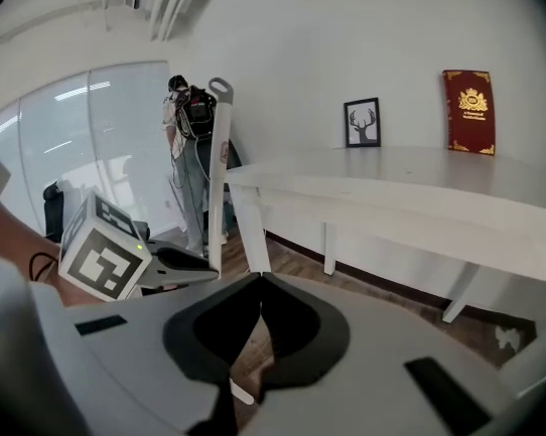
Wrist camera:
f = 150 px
how about the point at (302, 265), is it farther than 94 inches from the camera
Yes or no? Answer: no
From the camera, how far is the point at (244, 108)? Answer in a sentence. Answer: That's 38.3 inches.
The point at (122, 188): how much farther than the point at (335, 249)? Answer in a sentence. Answer: The point at (122, 188) is 17.5 inches farther back.
